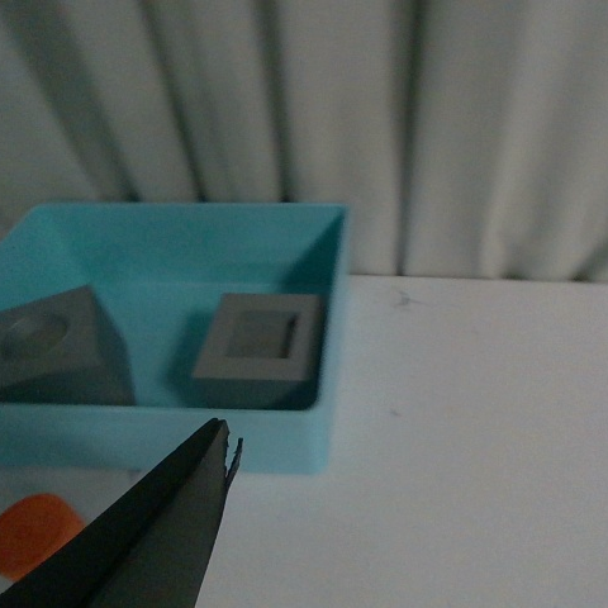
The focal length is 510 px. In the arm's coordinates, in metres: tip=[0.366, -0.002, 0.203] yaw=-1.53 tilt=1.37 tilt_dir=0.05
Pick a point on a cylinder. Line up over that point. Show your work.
Cylinder: pixel (32, 533)
Where the gripper would land: below the picture
Offset right in the picture ≈ -0.214 m
Offset up in the picture ≈ 0.070 m
Picture right, in the arm's axes = (cos(yaw), sin(yaw)) = (cos(-1.53), sin(-1.53)) = (0.041, -0.999)
Picture up, in the arm's axes = (-sin(yaw), cos(yaw)) = (0.999, 0.041)
Move = offset right * picture right + offset up * picture up = -0.214 * (0.041, -0.999) + 0.070 * (0.999, 0.041) = (0.061, 0.217) m
Goal = tip + move = (0.366, -0.002) + (0.061, 0.217) = (0.427, 0.215) m
Distance to move = sqrt(0.061^2 + 0.217^2) = 0.225 m
Lined up before the move (within 0.02 m)? 0.225 >= 0.02, so no
